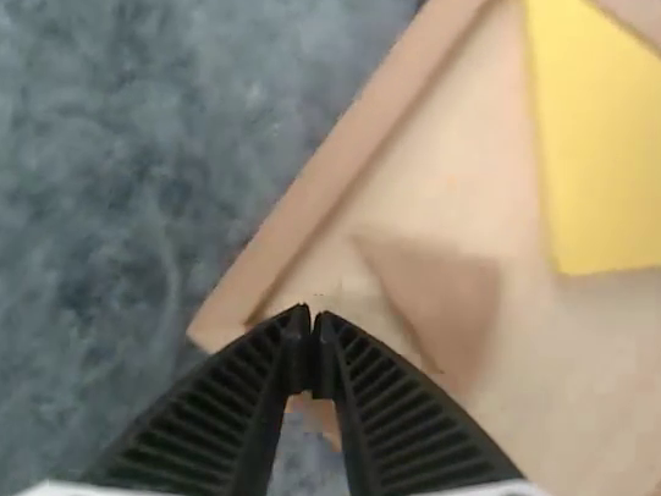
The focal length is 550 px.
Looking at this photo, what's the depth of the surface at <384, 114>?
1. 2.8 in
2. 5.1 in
2
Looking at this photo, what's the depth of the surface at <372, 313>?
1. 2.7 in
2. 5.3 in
2
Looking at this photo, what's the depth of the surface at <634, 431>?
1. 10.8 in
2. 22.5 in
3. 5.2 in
3
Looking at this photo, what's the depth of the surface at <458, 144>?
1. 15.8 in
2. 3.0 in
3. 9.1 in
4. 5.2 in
4
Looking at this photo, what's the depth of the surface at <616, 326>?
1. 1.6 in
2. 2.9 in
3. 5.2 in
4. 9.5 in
3
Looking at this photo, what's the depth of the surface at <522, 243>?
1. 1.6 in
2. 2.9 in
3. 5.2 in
3
